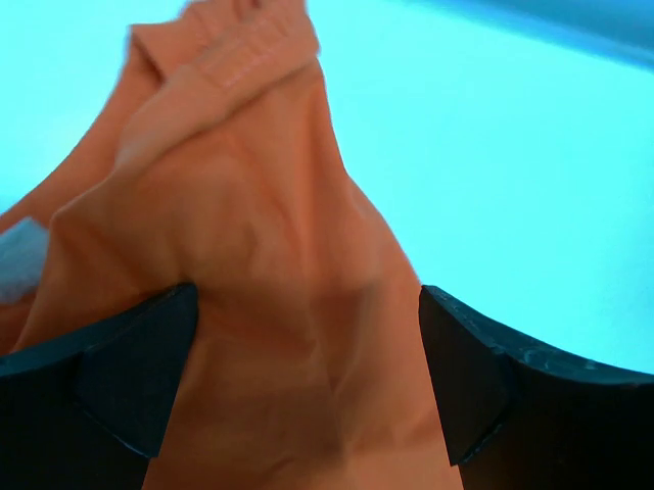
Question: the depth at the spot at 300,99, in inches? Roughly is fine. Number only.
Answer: 6

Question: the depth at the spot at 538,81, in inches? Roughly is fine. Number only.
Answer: 9

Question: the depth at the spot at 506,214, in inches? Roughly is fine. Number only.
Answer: 9

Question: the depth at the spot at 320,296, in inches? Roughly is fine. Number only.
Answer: 7

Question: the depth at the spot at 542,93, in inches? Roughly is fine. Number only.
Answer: 9

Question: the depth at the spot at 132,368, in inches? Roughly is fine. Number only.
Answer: 4

